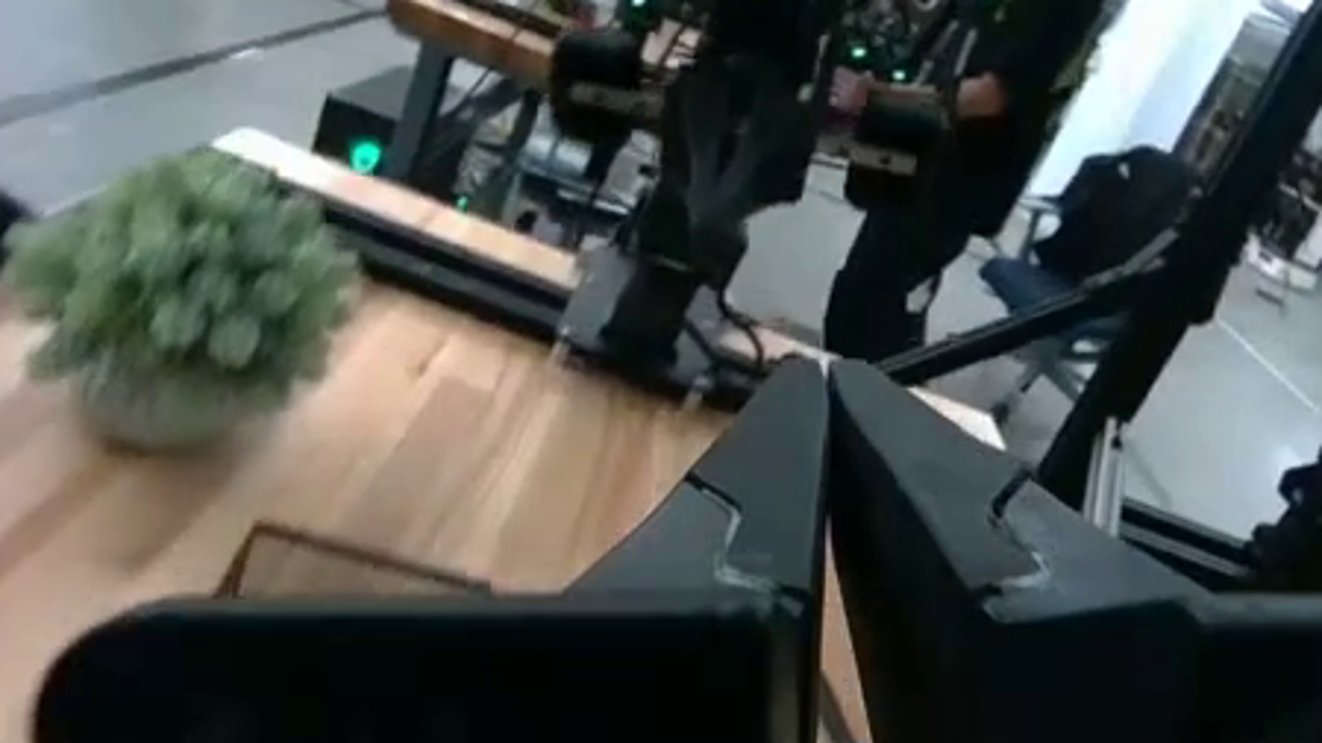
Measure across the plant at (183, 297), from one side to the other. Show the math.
Actual span ≈ 12.7 cm
Edges: (124, 179), (243, 418)
Apparent span = √((243 - 124)² + (418 - 179)²) = 267 px
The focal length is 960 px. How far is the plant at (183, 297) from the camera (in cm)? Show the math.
Distance = focal length · actual span / apparent span = 960 · 12.7 / 267 = 45.7 cm
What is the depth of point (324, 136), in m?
2.17
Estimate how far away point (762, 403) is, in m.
0.09
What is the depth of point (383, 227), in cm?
76.9
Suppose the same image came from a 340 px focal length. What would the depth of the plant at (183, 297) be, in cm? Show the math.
Distance = focal length · actual span / apparent span = 340 · 12.7 / 267 = 16.2 cm
